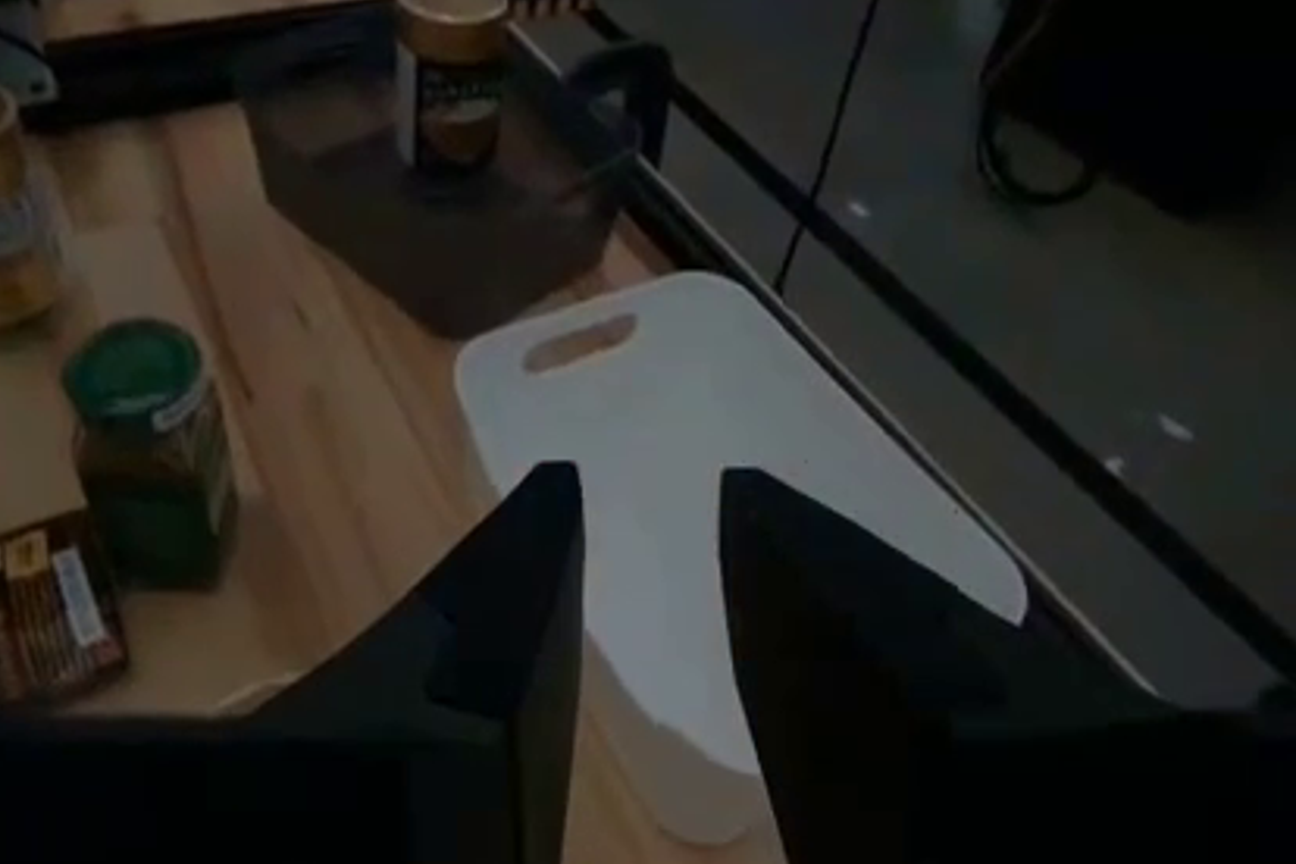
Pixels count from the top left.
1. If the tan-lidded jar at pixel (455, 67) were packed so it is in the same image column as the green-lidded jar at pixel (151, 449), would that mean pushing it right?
no
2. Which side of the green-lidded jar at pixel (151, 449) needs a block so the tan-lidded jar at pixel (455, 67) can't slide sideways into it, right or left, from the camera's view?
right
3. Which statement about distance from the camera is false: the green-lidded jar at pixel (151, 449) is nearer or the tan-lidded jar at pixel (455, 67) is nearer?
the tan-lidded jar is nearer
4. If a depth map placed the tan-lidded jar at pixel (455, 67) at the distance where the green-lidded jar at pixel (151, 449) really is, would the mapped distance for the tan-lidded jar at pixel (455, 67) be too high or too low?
too low
